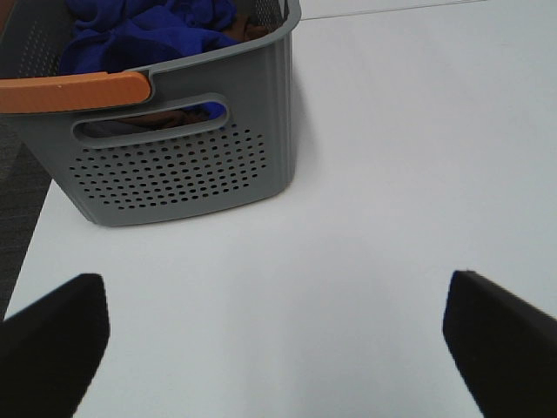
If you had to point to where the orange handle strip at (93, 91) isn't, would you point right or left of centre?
right
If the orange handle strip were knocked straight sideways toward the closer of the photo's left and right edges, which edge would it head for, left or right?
left
